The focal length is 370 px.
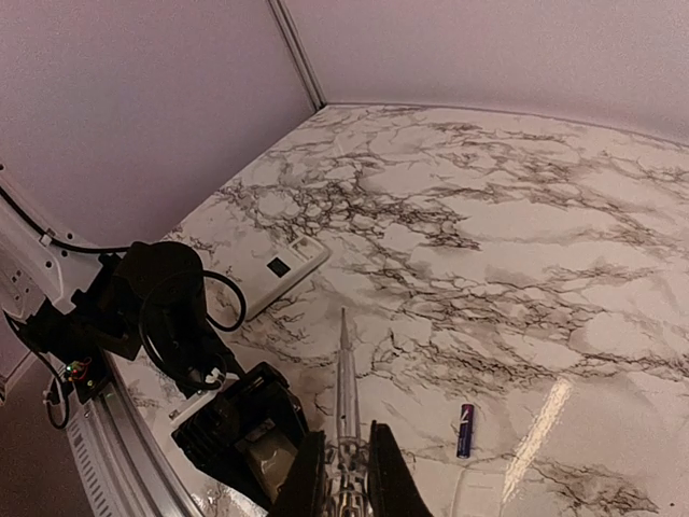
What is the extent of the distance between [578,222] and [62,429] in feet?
2.380

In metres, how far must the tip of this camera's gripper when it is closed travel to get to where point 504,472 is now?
0.207

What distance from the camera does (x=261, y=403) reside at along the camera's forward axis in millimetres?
262

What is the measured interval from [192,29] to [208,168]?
12.59 inches

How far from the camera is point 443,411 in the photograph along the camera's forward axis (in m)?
0.276

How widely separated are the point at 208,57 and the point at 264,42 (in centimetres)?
16.0

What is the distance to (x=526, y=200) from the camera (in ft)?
1.335

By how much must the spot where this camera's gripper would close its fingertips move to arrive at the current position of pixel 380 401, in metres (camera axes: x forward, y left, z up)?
(0.210, -0.036, -0.074)

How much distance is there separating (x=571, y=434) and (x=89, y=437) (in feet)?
1.741

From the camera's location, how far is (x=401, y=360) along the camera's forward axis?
325mm

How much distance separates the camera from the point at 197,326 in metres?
0.276

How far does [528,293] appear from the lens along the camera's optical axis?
32.2 centimetres

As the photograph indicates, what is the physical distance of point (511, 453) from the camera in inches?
9.03

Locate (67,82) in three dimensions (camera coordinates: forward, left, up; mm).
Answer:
(515, 502, 324)

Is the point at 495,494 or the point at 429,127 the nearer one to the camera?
the point at 495,494

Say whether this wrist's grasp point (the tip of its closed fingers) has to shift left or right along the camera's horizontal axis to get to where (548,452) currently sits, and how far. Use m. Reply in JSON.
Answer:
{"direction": "right", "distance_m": 0.155}

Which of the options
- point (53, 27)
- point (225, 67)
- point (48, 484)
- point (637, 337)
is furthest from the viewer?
point (225, 67)

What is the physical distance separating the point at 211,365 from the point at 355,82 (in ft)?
2.441

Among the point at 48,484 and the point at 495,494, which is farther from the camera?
the point at 48,484

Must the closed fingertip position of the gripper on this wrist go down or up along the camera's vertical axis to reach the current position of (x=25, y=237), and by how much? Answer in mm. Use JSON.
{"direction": "up", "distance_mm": 67}

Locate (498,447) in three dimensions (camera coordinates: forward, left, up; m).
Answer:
(0.237, -0.123, -0.144)

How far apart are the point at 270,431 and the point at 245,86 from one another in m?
0.761

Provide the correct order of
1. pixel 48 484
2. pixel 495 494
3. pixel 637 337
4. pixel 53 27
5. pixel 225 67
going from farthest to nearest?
pixel 225 67, pixel 53 27, pixel 48 484, pixel 637 337, pixel 495 494

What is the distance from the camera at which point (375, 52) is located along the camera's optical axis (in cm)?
71.4

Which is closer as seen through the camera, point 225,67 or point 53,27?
point 53,27

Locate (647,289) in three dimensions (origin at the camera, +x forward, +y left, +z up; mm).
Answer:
(267, -297, -32)

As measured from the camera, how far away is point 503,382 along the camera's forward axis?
0.273 m
